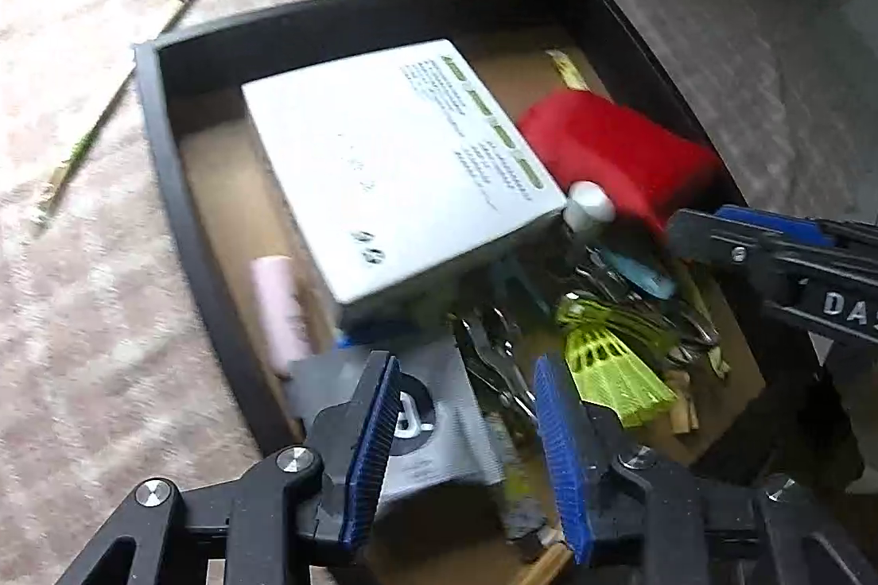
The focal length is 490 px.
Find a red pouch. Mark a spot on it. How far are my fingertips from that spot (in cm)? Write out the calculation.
Where the fingertips would meet: at (471, 363), depth ≈ 13.1 cm
Red pouch: at (586, 137), depth ≈ 26.0 cm
Forward = object depth − fingertip depth = 26.0 − 13.1 = 12.9 cm
Right of the fingertips ≈ 6.3 cm
Down from the fingertips ≈ -8.9 cm
Straight-line distance = √(forward² + right² + down²) = √(12.9² + 6.3² + (-8.9)²) = 16.9 cm
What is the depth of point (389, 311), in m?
0.21
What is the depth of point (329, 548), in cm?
6.3
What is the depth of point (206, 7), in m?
0.26
